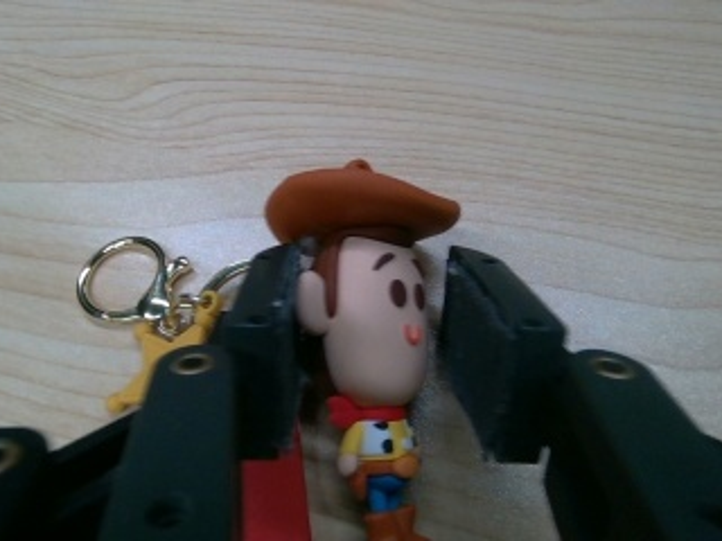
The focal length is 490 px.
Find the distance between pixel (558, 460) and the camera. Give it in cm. about 6.9 cm
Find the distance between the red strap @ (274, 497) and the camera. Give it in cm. about 8.0 cm
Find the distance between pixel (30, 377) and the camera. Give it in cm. about 10.8 cm
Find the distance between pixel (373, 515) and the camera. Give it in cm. about 7.6 cm
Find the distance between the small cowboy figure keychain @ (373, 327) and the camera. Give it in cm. about 8.2 cm
